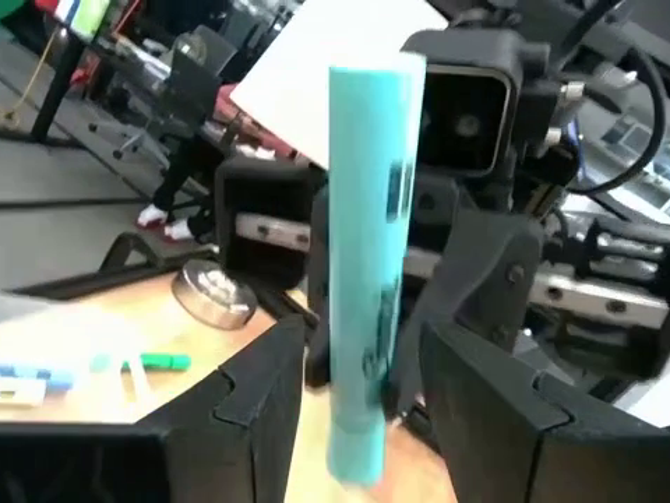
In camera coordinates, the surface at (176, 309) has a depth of 0.617 meters.
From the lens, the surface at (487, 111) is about 0.170 meters away.
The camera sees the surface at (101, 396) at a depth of 0.414 meters.
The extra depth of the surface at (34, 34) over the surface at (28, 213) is 1.475 meters.
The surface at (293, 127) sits 0.513 meters from the camera.
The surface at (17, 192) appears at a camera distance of 2.196 meters.
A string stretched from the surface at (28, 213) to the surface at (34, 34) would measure 2.409 meters.
